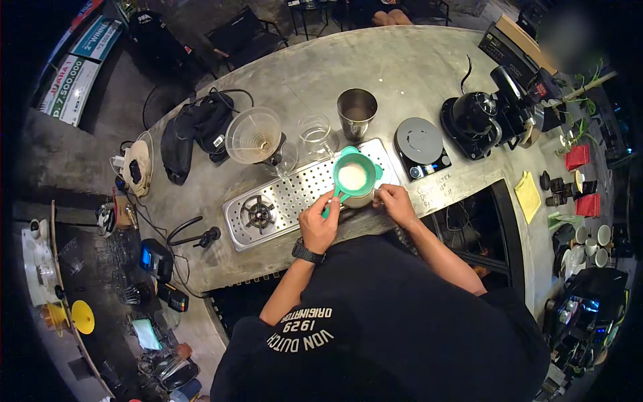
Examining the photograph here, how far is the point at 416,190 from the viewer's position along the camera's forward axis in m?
0.556

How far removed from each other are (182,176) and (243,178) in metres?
0.259

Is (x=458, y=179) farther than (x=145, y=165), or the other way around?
(x=145, y=165)

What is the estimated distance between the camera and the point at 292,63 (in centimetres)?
60.8

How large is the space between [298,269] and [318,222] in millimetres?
103

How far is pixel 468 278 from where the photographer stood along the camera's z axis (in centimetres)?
34.0

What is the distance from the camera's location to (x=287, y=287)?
0.393 meters

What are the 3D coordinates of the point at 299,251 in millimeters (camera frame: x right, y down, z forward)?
(-59, 91, 405)

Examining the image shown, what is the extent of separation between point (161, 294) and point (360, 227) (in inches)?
34.24

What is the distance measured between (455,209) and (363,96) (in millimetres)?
1205

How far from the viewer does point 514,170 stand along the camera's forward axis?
21.03 inches

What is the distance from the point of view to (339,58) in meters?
0.600

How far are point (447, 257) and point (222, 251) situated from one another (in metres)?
0.627

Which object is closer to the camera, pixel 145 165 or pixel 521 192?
pixel 521 192

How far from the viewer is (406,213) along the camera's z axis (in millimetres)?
423

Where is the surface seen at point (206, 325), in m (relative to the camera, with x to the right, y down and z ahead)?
(-0.455, 0.446, 0.576)

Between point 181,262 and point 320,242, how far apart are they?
583mm

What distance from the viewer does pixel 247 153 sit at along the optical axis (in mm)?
424

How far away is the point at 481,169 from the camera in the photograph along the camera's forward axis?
537mm

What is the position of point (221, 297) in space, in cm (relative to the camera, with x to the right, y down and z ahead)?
(-44.3, 37.5, 71.1)
